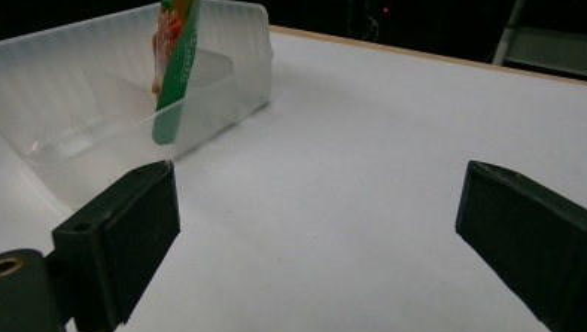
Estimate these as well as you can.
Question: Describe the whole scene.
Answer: Two black gripper fingers reach in from the left and right over a mostly empty white surface. A translucent plastic bin sits at the upper left with a green package with a food picture standing upright in it. The background beyond the table edge is dark, with a small red light.

Question: depth check: the tub at <100, 118> vs the spot at <325, 72>, which is farther
Answer: The spot at <325, 72>

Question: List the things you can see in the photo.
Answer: gripper fingers, clear plastic bin, green package, white tabletop

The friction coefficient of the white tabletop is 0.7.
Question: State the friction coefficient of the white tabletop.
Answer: 0.7

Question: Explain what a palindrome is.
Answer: A palindrome is a word or phrase that reads the same forwards and backwards, such as "level".

Question: Judging from the image, how far is the spot at <91, 67> from the tub at <100, 118>? [meters] Round it.
Answer: 0.05 m

Question: Who's farther from the camera here, the spot at <91, 67> or the spot at <39, 267>?
Answer: The spot at <91, 67>

Question: From the spot at <39, 267>, how far is the spot at <325, 72>? [meters] Round it.
Answer: 0.38 m

